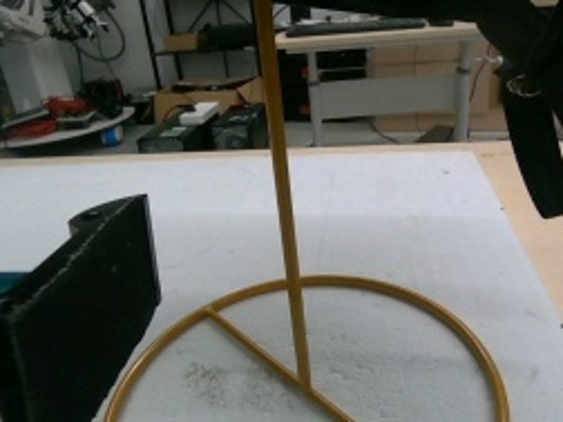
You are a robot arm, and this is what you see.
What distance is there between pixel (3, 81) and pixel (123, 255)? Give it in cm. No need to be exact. ~330 cm.
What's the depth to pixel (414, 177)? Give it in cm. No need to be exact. ~39 cm.
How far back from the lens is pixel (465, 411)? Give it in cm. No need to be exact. ~18 cm.
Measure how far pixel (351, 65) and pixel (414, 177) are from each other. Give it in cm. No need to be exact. ~246 cm.
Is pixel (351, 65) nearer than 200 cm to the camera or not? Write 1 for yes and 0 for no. 0
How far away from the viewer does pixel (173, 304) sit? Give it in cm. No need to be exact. ~27 cm.
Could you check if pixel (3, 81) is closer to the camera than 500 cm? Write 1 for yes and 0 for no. 1
